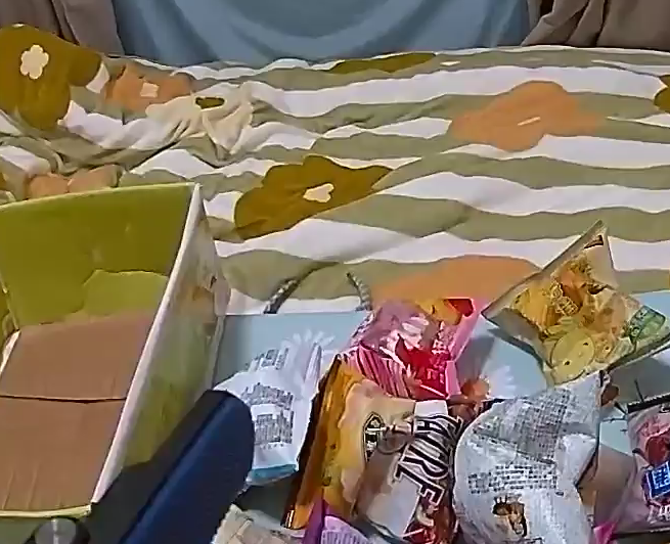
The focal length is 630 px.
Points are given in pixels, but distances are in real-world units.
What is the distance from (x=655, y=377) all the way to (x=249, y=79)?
46.94 inches

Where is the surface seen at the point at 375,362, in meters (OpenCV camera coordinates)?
(0.026, 0.060, 0.418)

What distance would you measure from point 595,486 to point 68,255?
492mm

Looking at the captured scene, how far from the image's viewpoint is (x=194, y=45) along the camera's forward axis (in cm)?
174.7

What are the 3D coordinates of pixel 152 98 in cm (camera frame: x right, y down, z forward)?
(-42.1, -36.6, 132.5)

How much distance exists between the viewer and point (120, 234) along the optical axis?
557 mm

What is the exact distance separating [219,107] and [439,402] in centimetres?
100.8

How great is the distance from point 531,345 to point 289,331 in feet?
0.677

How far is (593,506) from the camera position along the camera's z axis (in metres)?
0.312

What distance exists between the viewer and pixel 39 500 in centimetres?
44.1

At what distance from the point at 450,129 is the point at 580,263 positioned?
2.401ft

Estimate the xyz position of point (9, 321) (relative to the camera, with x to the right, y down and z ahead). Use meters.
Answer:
(-0.336, 0.054, 0.577)

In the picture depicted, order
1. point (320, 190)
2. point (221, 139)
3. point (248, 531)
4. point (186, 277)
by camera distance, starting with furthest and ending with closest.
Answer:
point (221, 139) → point (320, 190) → point (186, 277) → point (248, 531)

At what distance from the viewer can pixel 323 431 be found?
39.0cm

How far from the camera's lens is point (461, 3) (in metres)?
1.574

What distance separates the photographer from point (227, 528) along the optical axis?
1.117 ft

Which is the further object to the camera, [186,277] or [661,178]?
[661,178]

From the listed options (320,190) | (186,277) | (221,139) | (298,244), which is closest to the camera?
(186,277)

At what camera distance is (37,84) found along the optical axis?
123.2 cm

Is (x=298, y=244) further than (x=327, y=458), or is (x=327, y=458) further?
(x=298, y=244)

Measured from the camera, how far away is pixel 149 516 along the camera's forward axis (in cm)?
8.5

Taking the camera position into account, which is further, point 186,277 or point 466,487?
point 186,277

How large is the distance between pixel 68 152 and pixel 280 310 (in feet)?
2.370
